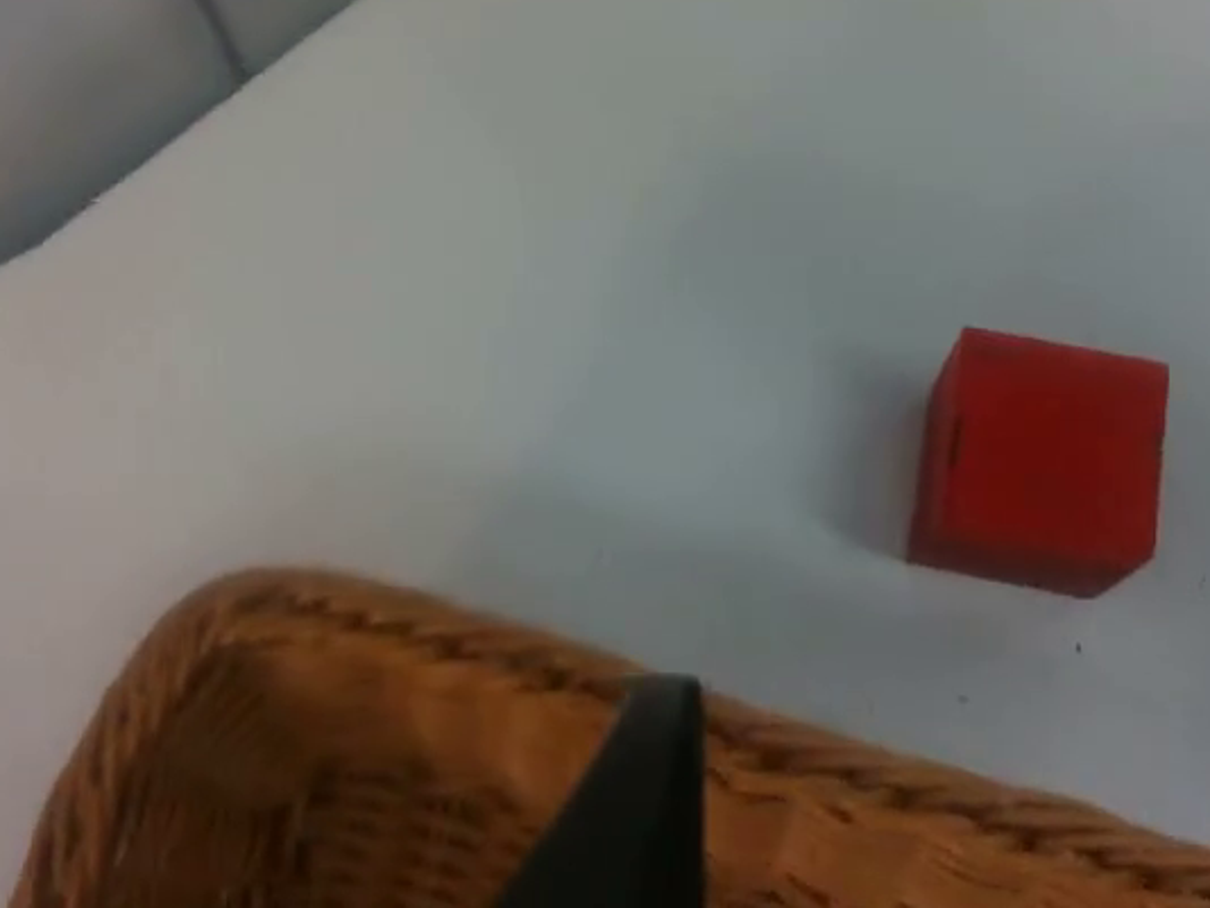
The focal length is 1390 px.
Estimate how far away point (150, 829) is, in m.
0.288
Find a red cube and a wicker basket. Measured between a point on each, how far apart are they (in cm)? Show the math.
Red cube: pixel (1043, 431), depth: about 32.3 cm
Wicker basket: pixel (313, 739), depth: about 32.1 cm
Difference in the image plane: about 18.2 cm
Depth difference = 32.3 - 32.1 = 0.2 cm
Total distance = sqrt(difference in the image plane^2 + depth difference^2) = sqrt(18.2^2 + 0.2^2) = 18.2 cm
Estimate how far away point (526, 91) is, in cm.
40.9
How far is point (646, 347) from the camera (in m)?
0.382
